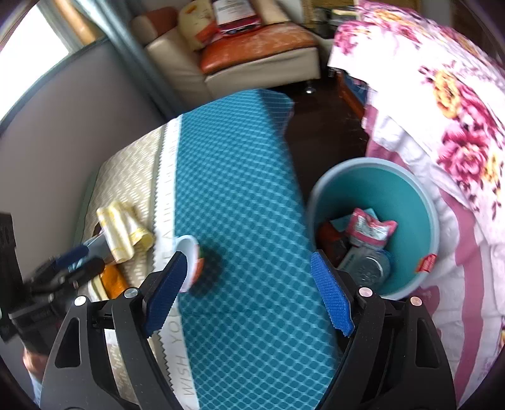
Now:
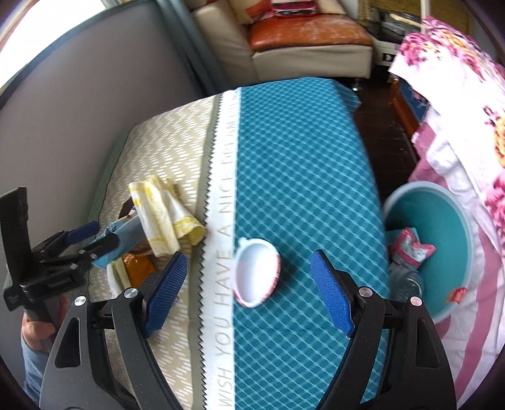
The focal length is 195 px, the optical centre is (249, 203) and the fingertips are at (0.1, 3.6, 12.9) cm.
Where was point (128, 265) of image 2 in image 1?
[102, 276]
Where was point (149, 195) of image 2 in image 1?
[112, 216]
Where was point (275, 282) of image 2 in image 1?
[201, 269]
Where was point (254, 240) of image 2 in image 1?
[182, 236]
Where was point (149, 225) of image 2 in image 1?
[111, 239]
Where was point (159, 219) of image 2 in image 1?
[120, 233]
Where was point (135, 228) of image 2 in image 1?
[103, 244]
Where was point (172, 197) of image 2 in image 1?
[129, 215]
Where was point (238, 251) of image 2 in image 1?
[173, 248]
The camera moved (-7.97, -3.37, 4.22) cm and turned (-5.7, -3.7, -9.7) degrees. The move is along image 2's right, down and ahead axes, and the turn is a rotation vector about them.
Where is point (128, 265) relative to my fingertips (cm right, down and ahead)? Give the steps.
In image 1: (102, 276)
Lens distortion: too large to triangulate
Estimated depth ≈ 23.2 cm
Right of the camera ≈ -17.4 cm
Down from the camera ≈ 9.0 cm
From the fingertips = (right, down, depth) − fingertips = (-17.4, 9.0, 23.2) − (0.1, 3.6, 12.9) = (-17.5, 5.4, 10.3) cm
Would the fingertips close on that exact spot? no
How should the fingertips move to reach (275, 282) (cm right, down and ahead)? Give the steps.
In image 1: (201, 269)
Lens distortion: too large to triangulate
Estimated depth ≈ 17.5 cm
Right of the camera ≈ 2.5 cm
Down from the camera ≈ 7.6 cm
From the fingertips = (right, down, depth) − fingertips = (2.5, 7.6, 17.5) − (0.1, 3.6, 12.9) = (2.4, 4.0, 4.6) cm
Would the fingertips close on that exact spot? no
